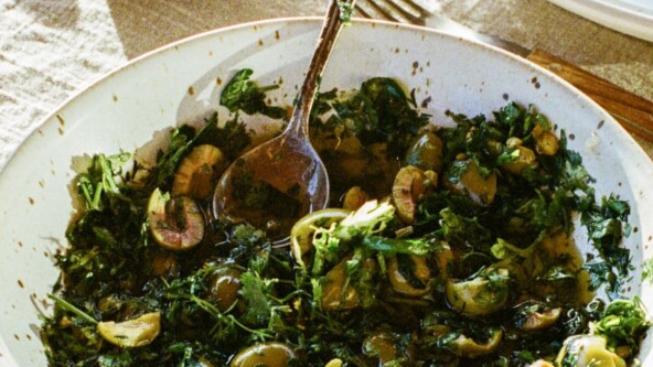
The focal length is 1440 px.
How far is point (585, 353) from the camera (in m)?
0.424
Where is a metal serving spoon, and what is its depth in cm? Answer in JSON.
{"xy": [292, 152], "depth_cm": 49.1}
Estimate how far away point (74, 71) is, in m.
0.576
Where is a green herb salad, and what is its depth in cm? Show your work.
Position in the image: (346, 312)
Endpoints: (42, 334), (638, 299)
Apparent size = √((638 - 42)² + (334 - 299)²) = 597 px
Actual size ≈ 18.6 cm
Distance = focal length × actual size / apparent size = 1440 × 18.6 / 597 = 44.9 cm
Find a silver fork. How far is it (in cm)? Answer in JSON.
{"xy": [415, 11], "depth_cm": 56.5}
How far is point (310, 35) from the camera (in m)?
0.494
